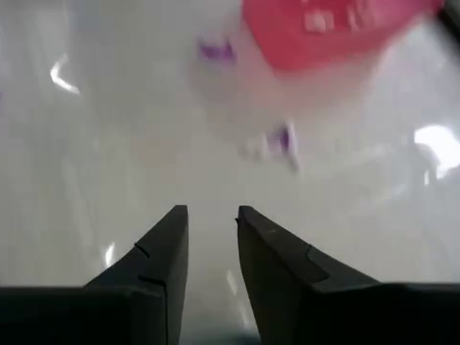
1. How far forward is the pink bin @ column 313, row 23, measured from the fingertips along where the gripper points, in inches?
12.4 inches
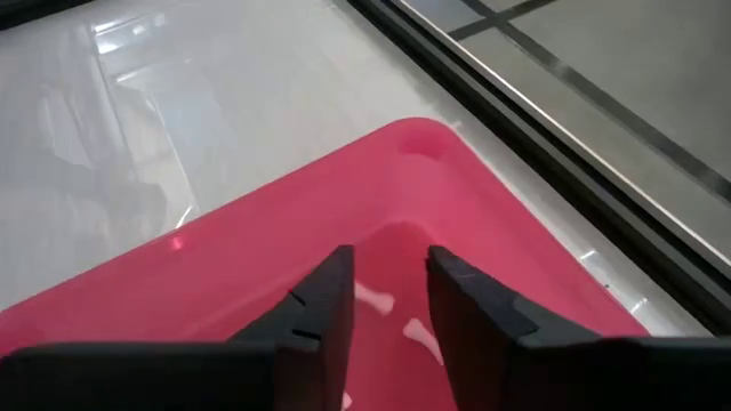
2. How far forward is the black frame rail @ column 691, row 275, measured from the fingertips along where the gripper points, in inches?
2.0 inches
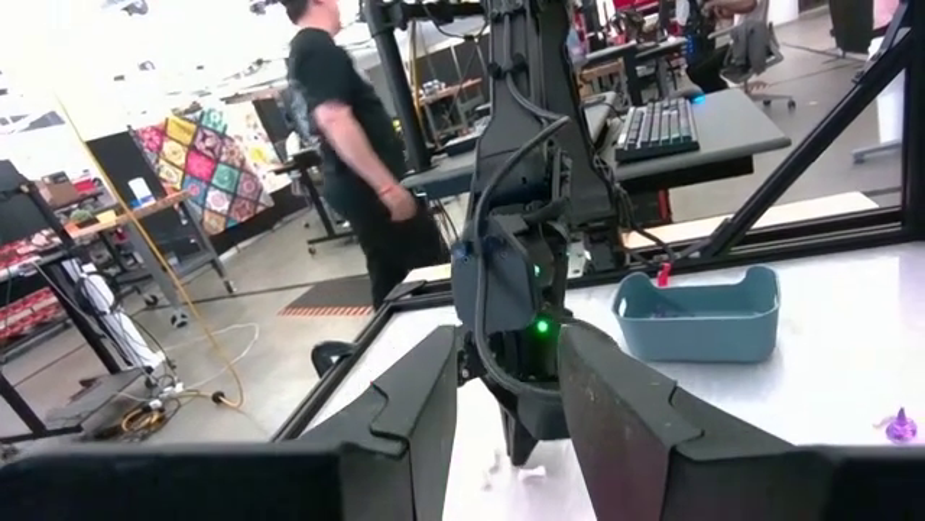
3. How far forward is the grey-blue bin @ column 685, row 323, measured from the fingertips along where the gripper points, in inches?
12.0 inches
